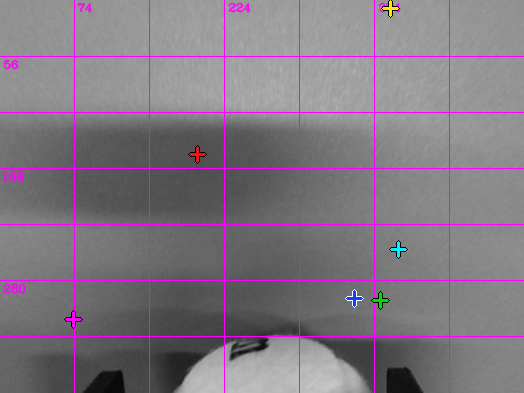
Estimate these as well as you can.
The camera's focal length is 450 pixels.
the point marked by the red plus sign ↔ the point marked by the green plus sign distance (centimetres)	8.1
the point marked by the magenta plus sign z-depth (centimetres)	15.6
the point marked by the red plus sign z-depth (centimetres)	14.8
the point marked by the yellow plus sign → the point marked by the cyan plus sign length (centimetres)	7.9
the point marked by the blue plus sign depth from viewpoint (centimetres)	15.5
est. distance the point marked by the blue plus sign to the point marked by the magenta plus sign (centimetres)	9.8
